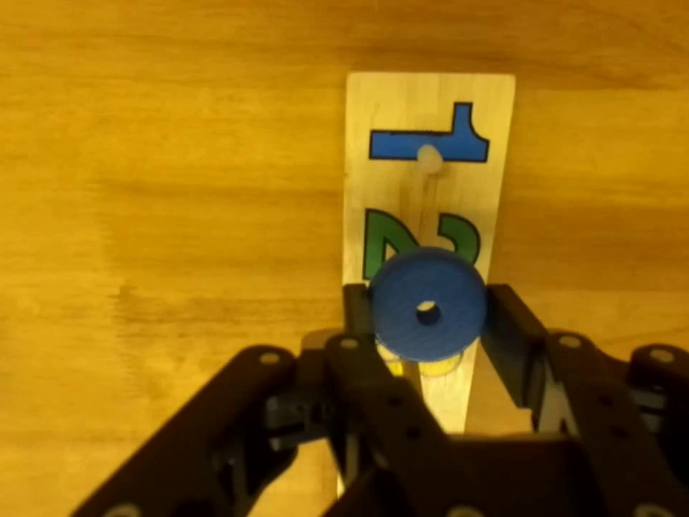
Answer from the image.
In terms of distance to the camera, between point (294, 391) and the blue circle at (408, 332) the larger belongs to the blue circle at (408, 332).
Looking through the camera, point (599, 124) is about 179 mm away.
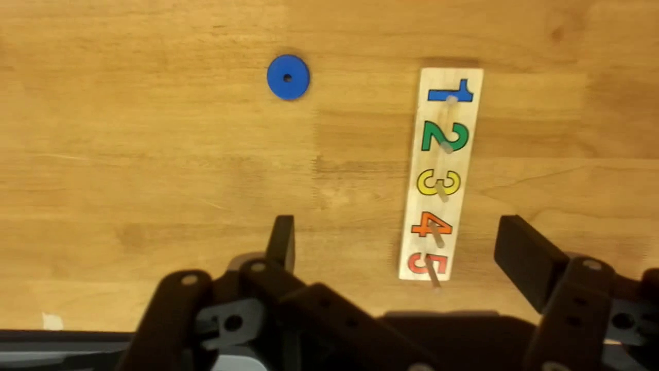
In terms of distance to the camera, between the pegs at (441, 190) and point (18, 322) the larger belongs to point (18, 322).
Looking through the camera, point (620, 212) is about 372 mm away.
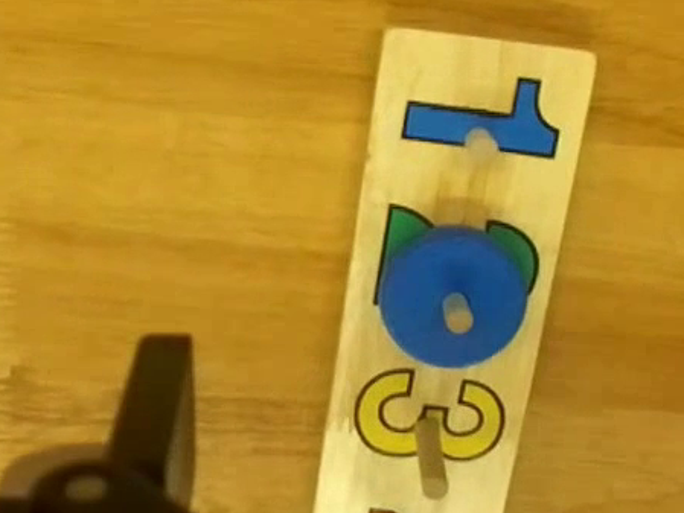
Looking through the camera, the single narrow pale wooden board at (477, 487) is about 317 mm away.
